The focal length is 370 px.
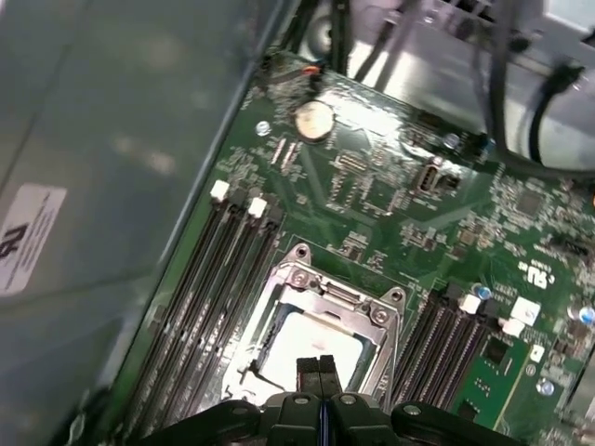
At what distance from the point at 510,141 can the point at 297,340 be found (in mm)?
164

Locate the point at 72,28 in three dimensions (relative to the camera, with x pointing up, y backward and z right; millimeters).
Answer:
(42, -76, -47)

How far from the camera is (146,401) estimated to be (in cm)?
19.8

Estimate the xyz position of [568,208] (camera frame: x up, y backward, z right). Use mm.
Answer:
(10, -195, 146)

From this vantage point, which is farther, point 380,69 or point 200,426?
point 380,69

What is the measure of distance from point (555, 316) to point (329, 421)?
156 mm

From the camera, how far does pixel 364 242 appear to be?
0.197m

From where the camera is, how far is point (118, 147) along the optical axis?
0.112 meters

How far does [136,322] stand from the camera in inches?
7.78

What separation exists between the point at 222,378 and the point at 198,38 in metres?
0.163

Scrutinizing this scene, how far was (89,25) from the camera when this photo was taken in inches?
3.15

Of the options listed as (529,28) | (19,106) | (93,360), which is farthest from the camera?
(93,360)

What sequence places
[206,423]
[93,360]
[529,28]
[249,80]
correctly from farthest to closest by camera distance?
[249,80] → [93,360] → [529,28] → [206,423]

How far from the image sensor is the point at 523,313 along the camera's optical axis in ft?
0.641

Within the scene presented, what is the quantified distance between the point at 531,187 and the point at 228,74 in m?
0.167

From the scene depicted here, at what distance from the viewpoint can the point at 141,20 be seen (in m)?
0.096

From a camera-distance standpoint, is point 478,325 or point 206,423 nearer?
point 206,423

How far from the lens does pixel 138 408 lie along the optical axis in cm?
19.8

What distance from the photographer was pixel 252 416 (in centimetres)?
10.1

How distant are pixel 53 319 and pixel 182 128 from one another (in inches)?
3.29

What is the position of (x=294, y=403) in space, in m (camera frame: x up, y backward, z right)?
(-0.051, -0.106, 0.000)

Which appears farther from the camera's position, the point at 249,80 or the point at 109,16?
the point at 249,80

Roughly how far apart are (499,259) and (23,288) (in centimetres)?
20.7
